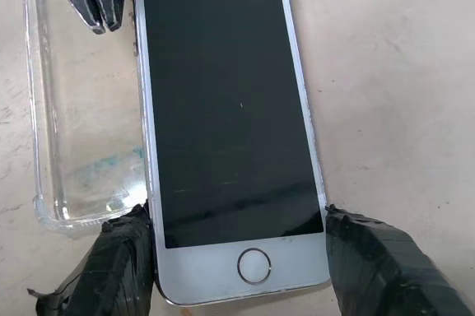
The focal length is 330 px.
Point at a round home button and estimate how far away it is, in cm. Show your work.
Pixel: (254, 267)
Edges: (254, 248), (254, 284)
Apparent span = 284 - 248 = 36 px
Real span ≈ 1.0 cm
Depth = focal length · real span / apparent span = 330 · 1.0 / 36 = 9.2 cm
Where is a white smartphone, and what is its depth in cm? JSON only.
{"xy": [236, 193], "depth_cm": 10.0}
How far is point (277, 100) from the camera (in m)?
0.111
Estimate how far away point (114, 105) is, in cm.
12.4
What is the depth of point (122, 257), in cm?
7.1
